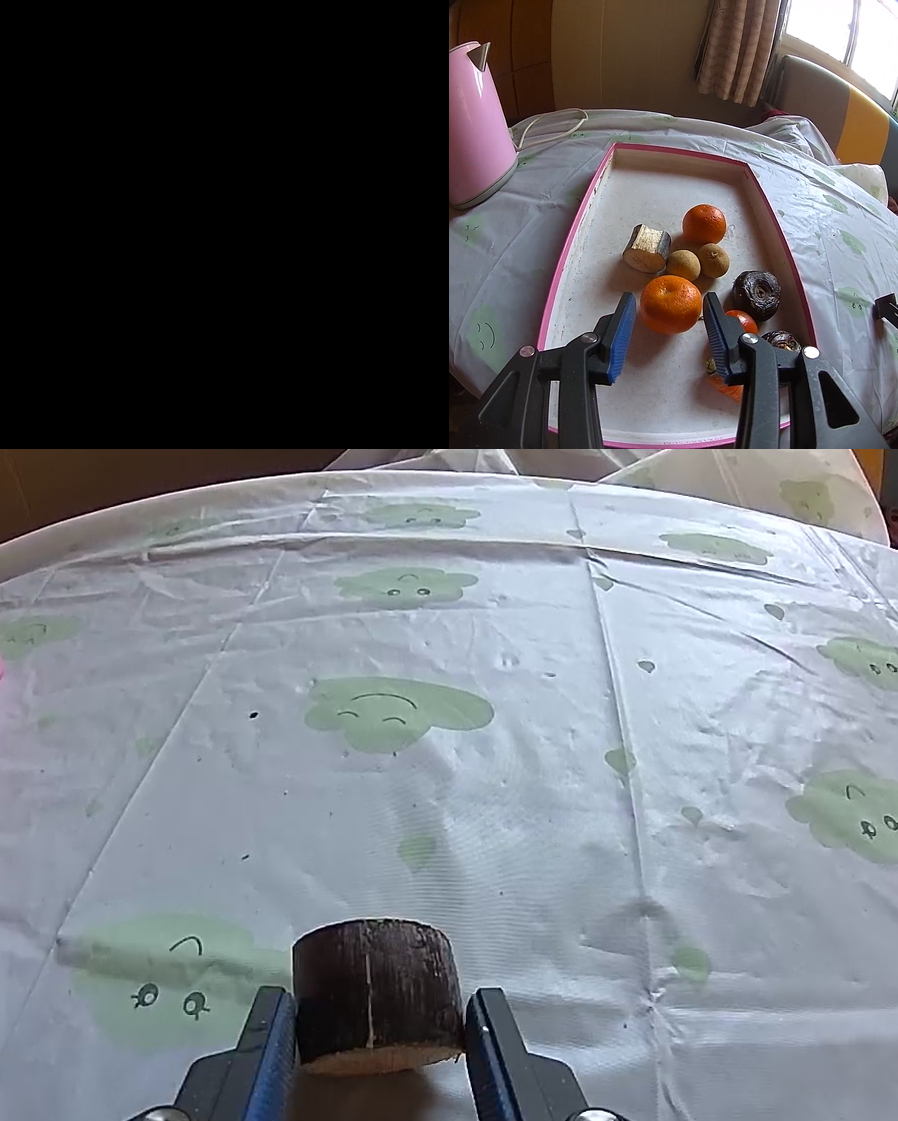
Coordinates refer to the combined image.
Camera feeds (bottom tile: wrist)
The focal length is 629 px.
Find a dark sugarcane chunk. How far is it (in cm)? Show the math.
Location: (377, 1008)
Endpoints: (296, 1001), (463, 992)
Size in the image = √((463 - 296)² + (1001 - 992)²) = 167 px
True size ≈ 3.3 cm
Distance from the camera = focal length × true size / size in the image = 629 × 3.3 / 167 = 12.4 cm
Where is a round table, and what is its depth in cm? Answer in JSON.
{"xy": [587, 742], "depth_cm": 20.6}
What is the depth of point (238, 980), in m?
0.16
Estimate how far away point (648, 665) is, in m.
0.23
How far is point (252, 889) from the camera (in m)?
0.18
